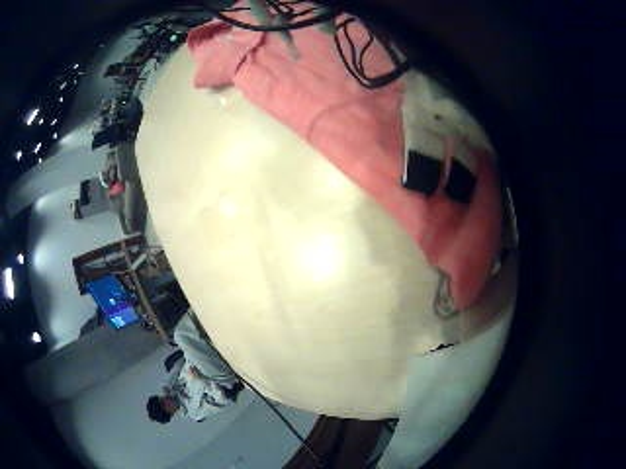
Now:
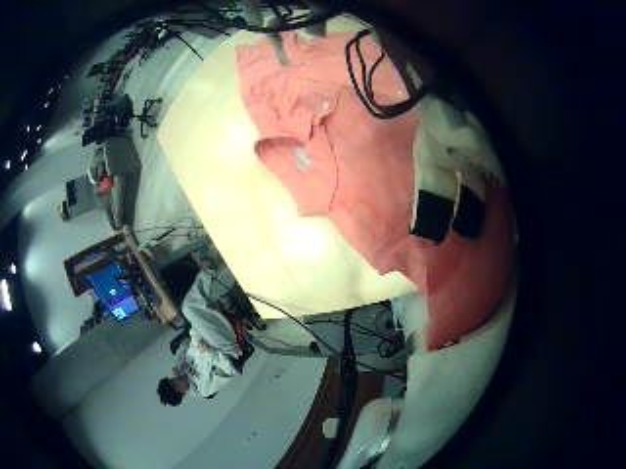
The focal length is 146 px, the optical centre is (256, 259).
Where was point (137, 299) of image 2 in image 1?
[137, 310]
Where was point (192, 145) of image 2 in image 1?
[154, 164]
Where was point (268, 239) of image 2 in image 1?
[248, 330]
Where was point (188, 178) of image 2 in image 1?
[154, 210]
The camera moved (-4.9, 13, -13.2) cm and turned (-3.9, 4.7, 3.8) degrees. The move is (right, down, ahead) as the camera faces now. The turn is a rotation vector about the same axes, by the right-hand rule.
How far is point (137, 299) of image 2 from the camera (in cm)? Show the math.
Match in image 1: (137, 310)
Lens distortion: too large to triangulate
Depth by eye ~ 147.1 cm
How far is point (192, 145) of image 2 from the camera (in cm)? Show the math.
Match in image 1: (154, 164)
Lens distortion: too large to triangulate
Depth by eye ~ 31.2 cm
